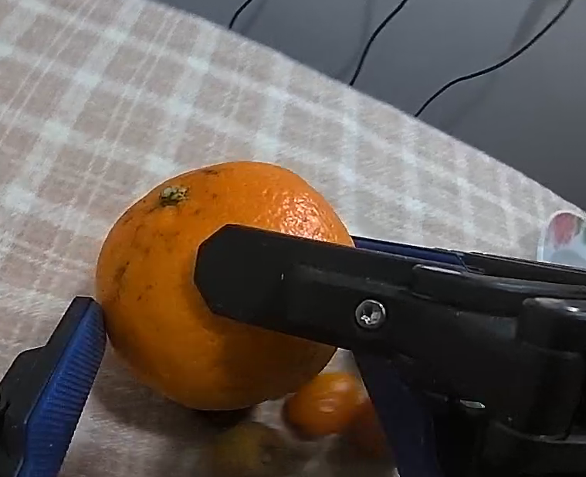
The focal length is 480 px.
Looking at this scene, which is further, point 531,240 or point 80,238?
point 531,240

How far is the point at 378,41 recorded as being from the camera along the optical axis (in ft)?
1.53

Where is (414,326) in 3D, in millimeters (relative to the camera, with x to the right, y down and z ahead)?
(18, 13, 69)

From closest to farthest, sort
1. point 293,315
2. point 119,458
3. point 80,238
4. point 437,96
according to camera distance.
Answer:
point 293,315, point 119,458, point 80,238, point 437,96

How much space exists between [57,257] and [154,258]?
0.08 meters

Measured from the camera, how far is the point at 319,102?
10.71 inches

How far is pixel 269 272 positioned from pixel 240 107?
0.566ft

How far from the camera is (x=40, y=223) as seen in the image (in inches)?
6.34

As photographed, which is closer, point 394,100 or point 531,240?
point 531,240

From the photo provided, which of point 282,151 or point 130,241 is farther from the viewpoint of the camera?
point 282,151

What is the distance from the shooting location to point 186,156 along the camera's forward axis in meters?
0.21

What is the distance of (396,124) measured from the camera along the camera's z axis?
304mm

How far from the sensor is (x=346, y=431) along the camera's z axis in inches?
7.06

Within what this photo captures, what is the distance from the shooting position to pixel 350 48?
0.48 meters

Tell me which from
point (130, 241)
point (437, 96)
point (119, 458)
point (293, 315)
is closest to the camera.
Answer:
point (293, 315)

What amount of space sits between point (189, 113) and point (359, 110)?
0.12 m

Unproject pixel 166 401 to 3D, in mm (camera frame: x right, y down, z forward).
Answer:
(-42, 58, 155)

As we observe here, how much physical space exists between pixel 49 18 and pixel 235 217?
0.607 ft

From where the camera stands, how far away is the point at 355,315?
75mm

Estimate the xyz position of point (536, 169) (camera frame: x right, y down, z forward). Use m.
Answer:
(0.351, -0.087, 0.612)

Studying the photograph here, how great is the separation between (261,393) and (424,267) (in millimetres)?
60

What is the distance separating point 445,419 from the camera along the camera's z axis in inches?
2.99

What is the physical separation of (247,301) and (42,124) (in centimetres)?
14.7
